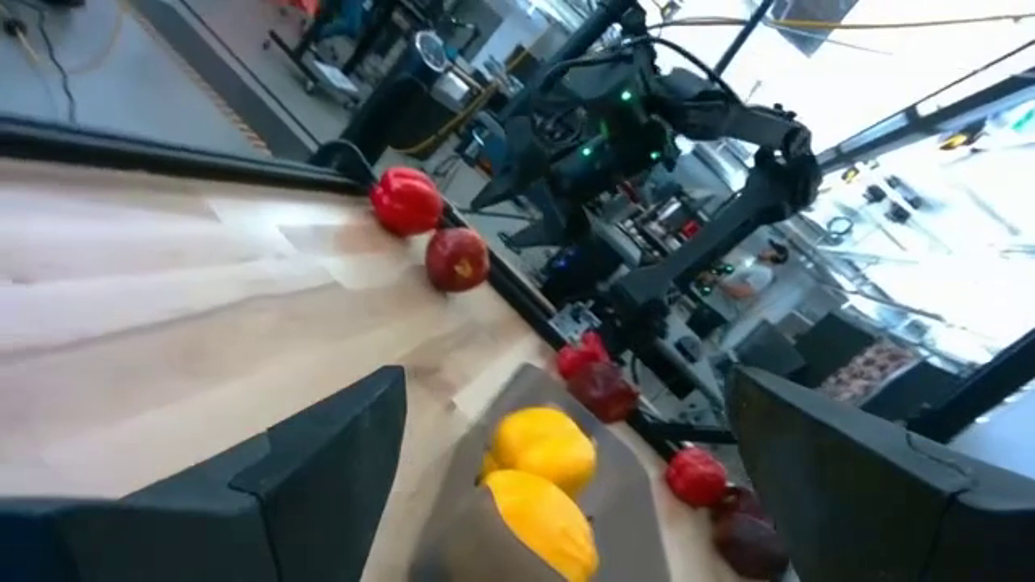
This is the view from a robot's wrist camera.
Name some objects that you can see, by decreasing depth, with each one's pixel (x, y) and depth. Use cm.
1. red bell pepper: [694, 476], 67.0 cm
2. red bell pepper: [406, 201], 63.1 cm
3. red apple: [456, 259], 59.9 cm
4. yellow lemon: [547, 443], 36.2 cm
5. gray tray: [463, 539], 25.6 cm

